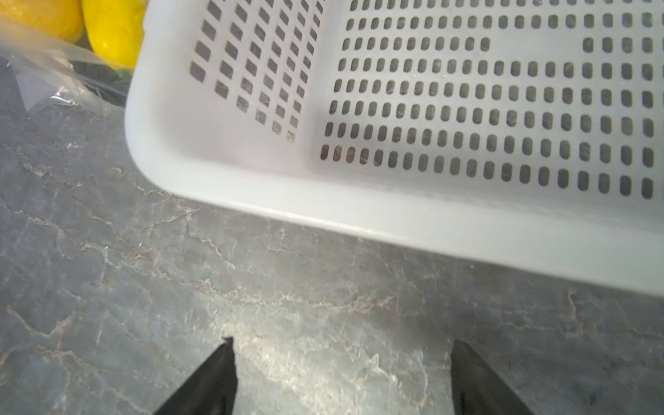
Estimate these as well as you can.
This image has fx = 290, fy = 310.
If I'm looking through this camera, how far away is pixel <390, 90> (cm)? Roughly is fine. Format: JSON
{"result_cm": 21}
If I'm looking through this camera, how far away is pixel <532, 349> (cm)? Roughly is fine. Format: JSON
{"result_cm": 16}
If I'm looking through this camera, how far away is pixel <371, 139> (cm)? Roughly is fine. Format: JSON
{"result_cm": 20}
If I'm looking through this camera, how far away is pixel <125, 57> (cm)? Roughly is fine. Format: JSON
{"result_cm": 18}
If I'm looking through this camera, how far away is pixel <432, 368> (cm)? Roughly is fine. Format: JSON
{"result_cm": 17}
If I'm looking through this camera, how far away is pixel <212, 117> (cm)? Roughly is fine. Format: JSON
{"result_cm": 14}
